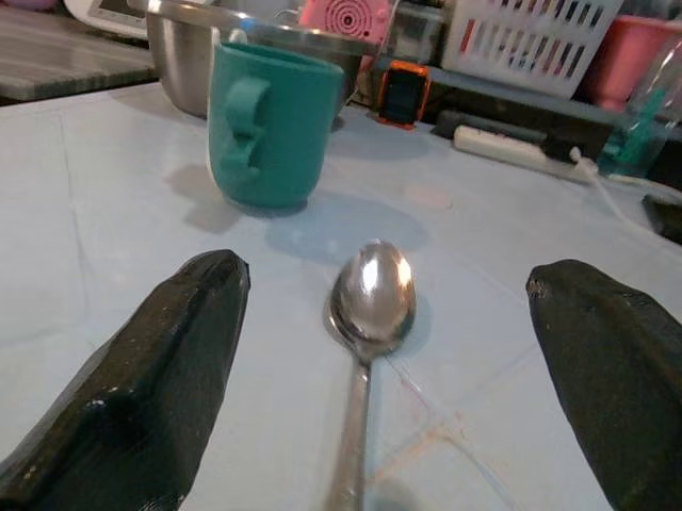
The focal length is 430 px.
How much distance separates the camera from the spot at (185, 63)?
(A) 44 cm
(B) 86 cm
(A)
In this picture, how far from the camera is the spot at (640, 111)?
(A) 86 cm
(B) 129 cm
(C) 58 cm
(C)
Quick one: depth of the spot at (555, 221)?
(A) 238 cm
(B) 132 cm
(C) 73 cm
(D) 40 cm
(D)
